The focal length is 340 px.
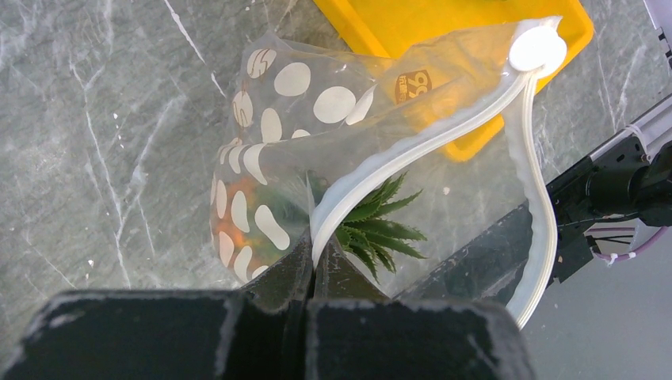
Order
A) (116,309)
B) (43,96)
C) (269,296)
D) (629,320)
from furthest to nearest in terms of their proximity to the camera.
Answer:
(629,320) → (43,96) → (269,296) → (116,309)

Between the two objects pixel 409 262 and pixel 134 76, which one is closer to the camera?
pixel 134 76

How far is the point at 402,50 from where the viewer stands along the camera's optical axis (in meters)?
0.404

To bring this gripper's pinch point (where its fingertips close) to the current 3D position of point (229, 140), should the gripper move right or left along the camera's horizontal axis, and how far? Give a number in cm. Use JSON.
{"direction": "left", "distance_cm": 10.4}

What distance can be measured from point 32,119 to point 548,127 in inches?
23.17

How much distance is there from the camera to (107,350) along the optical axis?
0.031m

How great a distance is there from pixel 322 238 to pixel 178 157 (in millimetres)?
282

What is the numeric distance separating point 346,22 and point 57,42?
27.4 cm

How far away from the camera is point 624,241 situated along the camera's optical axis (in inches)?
19.10

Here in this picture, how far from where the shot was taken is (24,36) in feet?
1.024

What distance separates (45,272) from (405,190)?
0.374 m

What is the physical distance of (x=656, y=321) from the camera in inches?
19.89

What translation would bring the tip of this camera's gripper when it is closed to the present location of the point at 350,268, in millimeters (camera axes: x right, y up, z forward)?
(10, -4, -54)

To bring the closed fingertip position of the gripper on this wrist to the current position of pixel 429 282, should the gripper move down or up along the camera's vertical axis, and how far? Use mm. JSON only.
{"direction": "down", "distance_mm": 92}

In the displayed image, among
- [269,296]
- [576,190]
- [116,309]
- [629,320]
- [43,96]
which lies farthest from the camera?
[629,320]

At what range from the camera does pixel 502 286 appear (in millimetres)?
437

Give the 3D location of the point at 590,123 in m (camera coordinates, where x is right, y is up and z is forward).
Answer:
(0.360, 0.096, 0.477)

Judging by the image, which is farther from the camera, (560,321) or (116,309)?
(560,321)

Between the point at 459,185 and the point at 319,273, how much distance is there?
369 millimetres

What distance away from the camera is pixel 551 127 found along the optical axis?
0.460 meters

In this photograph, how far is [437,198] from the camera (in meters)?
0.417

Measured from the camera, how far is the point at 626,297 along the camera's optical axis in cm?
49.0

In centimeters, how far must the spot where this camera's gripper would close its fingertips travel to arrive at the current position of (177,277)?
25.9

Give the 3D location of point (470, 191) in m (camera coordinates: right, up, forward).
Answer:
(0.170, 0.000, 0.429)

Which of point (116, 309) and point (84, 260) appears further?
point (84, 260)

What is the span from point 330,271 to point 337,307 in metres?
0.060

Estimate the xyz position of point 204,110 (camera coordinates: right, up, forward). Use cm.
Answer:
(-13.4, 8.4, 35.1)
